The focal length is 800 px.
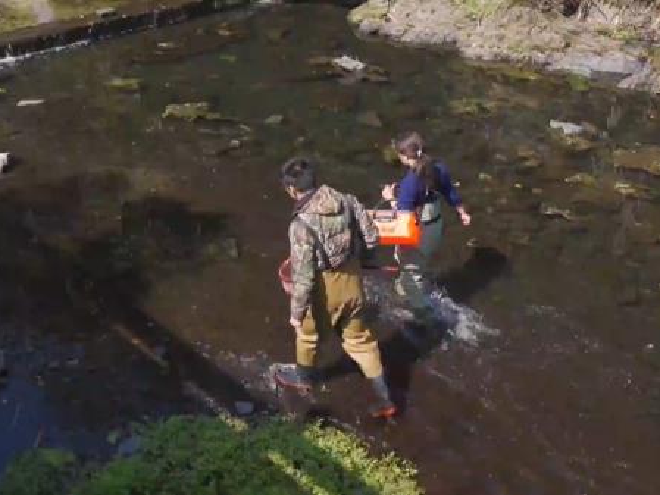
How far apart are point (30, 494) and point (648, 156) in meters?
10.6

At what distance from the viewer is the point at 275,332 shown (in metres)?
8.32

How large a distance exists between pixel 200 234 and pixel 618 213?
226 inches

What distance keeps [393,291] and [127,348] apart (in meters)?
2.95

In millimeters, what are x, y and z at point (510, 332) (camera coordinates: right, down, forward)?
(1917, 904, 8450)

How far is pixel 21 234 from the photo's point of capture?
9993 mm

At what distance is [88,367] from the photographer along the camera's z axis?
7.67 metres

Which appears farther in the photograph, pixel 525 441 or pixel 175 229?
pixel 175 229

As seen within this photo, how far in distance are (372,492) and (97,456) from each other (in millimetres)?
2297

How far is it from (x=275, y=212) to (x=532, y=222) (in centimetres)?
348

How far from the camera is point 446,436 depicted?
701cm

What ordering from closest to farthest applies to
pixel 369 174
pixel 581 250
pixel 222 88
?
pixel 581 250 < pixel 369 174 < pixel 222 88

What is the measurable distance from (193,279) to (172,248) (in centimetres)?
80

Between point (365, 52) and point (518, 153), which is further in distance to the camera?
point (365, 52)

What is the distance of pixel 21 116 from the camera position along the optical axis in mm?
13397

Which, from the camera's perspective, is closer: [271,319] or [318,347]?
[318,347]

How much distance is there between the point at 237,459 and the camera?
643 cm

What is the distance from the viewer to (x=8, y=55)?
52.1 feet

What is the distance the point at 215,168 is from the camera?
11.9 meters

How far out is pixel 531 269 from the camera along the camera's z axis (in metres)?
9.65

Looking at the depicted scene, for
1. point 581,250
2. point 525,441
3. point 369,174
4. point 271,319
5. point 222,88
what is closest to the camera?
point 525,441

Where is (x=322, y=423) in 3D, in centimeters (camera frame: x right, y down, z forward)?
(-6, 155, 702)

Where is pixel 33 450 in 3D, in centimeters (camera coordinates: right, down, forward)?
(-243, 166, 656)
